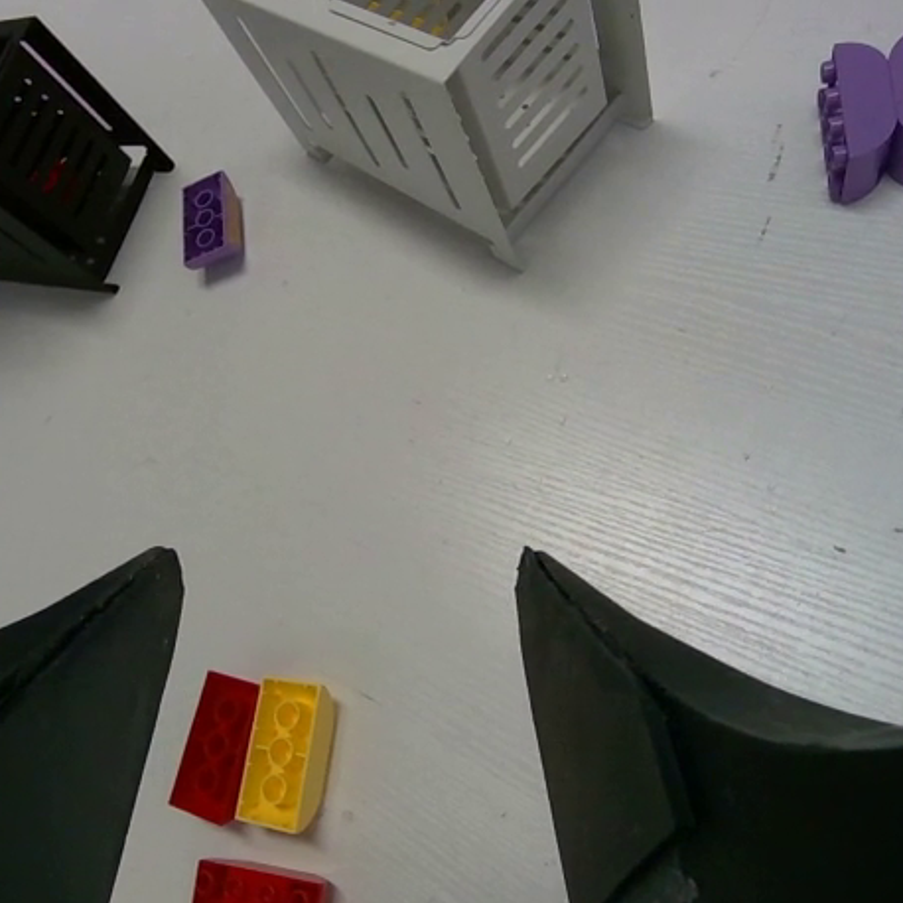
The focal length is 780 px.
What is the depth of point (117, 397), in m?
0.497
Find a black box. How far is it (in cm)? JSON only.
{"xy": [14, 182], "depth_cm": 45.4}
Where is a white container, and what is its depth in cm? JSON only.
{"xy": [470, 103], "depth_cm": 31.2}
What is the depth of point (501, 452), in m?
0.376
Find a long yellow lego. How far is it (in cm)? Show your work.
Pixel: (290, 744)
Edge pixels: (274, 828), (303, 683)
Apparent size = √((303 - 274)² + (828 - 683)²) = 148 px
Actual size ≈ 6.4 cm
Distance = focal length · actual size / apparent size = 780 · 6.4 / 148 = 33.7 cm
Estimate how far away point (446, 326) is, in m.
0.413
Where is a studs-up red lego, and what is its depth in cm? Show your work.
Pixel: (211, 765)
Edge pixels: (199, 817), (239, 678)
Apparent size = √((239 - 199)² + (817 - 678)²) = 145 px
Actual size ≈ 6.4 cm
Distance = focal length · actual size / apparent size = 780 · 6.4 / 145 = 34.4 cm
